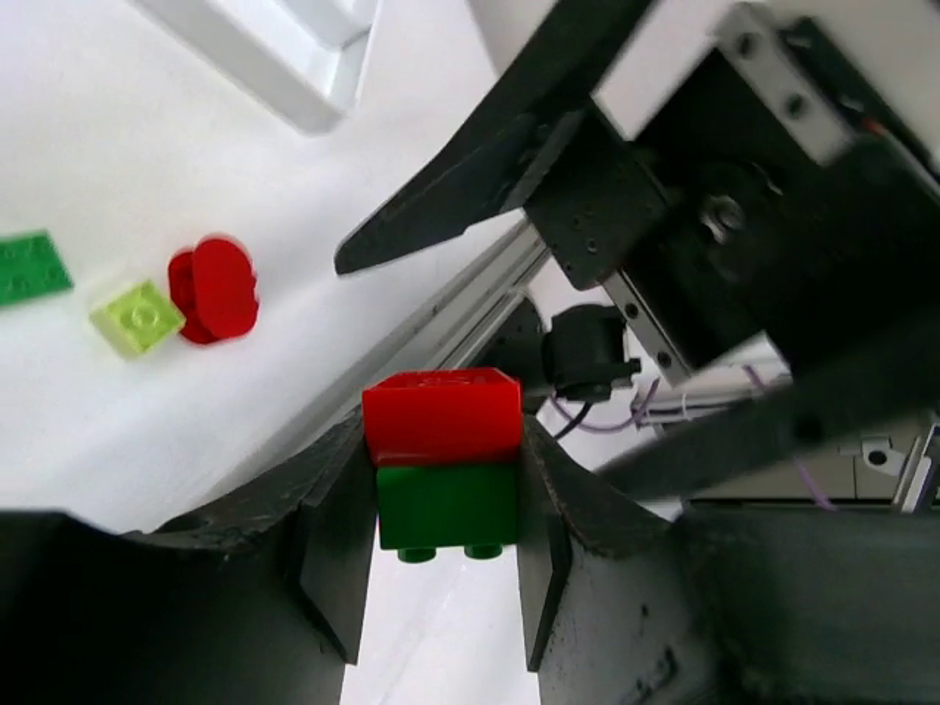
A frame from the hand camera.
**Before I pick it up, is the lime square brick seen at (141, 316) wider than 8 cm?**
No

